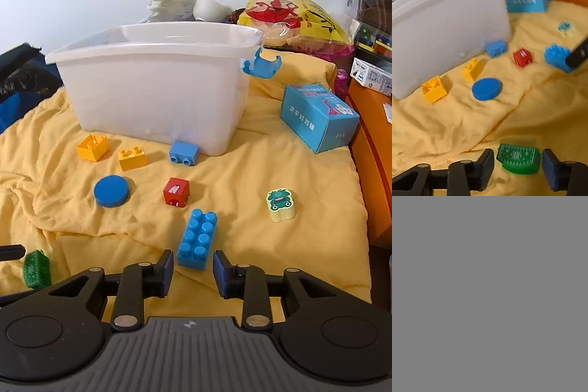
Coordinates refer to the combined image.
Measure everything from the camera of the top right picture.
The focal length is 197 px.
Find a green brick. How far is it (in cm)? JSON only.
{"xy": [519, 158], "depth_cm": 16.7}
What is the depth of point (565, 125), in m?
0.20
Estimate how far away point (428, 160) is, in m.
0.20
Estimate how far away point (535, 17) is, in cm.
38.8
